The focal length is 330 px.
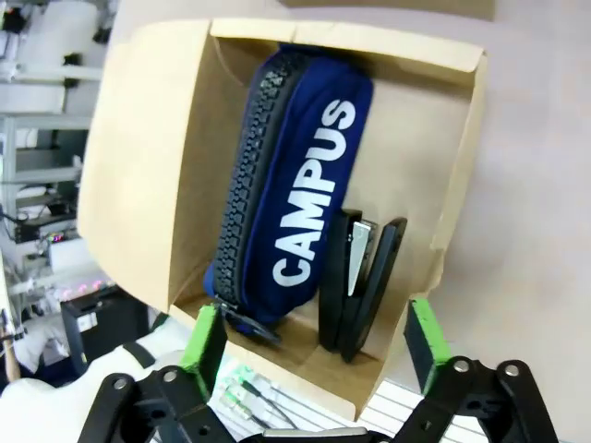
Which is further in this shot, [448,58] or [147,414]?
[448,58]

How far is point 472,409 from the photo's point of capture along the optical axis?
0.08 meters

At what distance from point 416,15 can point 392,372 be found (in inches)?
11.93

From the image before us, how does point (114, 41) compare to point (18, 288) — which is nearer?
point (114, 41)

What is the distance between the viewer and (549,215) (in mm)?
196

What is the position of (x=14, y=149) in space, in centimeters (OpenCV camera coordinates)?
(-147.2, -41.1, 127.6)

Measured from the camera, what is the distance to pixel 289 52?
19.8 centimetres

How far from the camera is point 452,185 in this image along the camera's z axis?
15.8cm

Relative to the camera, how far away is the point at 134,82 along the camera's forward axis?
26.0 centimetres

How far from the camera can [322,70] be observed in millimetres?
195

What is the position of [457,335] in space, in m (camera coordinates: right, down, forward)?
(0.132, 0.088, 0.243)

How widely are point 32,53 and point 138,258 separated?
9.094 ft

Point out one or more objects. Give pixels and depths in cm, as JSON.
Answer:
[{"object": "black stapler", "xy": [362, 278], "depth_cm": 25.1}, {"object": "navy zip pouch", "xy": [295, 185], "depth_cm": 22.7}]

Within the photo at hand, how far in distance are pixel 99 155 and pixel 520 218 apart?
39.6 cm

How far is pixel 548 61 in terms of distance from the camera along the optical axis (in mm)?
174

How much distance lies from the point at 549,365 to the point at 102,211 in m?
0.45

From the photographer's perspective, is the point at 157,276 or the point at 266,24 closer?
the point at 266,24

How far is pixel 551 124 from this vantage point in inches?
7.23
